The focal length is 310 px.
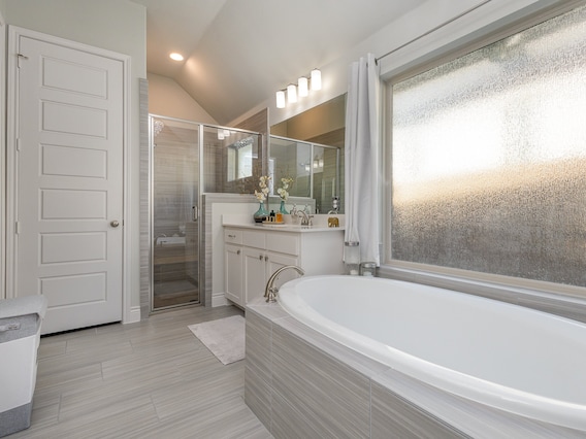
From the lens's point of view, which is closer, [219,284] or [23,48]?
[23,48]

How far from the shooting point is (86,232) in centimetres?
263

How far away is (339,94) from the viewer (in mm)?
2599

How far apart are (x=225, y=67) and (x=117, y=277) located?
2587 mm

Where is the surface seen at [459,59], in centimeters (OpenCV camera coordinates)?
(108, -103, 193)

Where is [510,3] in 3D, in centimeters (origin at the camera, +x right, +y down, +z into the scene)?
(115, -114, 156)

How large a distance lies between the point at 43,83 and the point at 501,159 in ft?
10.9

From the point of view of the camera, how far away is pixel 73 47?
2572 mm

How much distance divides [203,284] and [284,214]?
111cm

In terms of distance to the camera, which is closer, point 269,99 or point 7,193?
point 7,193

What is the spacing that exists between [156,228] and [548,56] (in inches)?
126

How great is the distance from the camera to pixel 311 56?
9.05 feet

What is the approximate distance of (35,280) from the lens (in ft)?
8.06

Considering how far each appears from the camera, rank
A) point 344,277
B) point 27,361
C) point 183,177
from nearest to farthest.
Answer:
1. point 27,361
2. point 344,277
3. point 183,177

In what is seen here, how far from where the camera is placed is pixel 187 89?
4661 millimetres

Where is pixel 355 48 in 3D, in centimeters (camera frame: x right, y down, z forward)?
(51, -139, 246)

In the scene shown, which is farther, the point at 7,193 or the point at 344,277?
the point at 7,193

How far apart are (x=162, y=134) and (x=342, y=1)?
2.03m

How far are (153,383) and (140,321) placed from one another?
118 centimetres

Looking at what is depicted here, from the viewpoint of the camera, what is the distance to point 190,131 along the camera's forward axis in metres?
3.28

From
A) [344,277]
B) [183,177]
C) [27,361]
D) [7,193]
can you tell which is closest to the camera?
[27,361]

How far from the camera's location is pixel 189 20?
10.4 ft

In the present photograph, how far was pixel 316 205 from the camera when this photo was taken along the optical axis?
2962 mm
